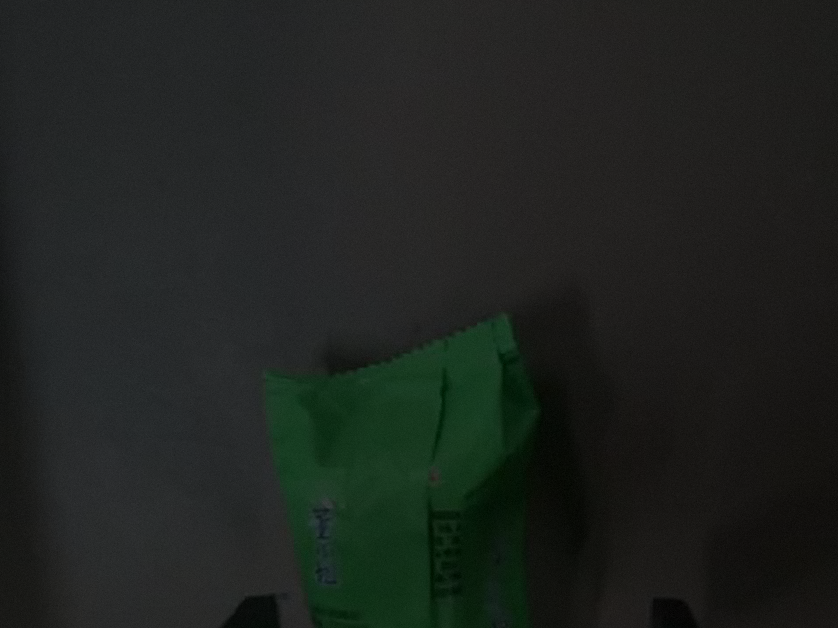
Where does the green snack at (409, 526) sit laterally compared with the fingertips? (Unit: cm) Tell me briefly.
I'd say 0.9 centimeters left.

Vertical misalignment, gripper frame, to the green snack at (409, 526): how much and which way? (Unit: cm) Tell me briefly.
Offset is 2.9 centimeters up.

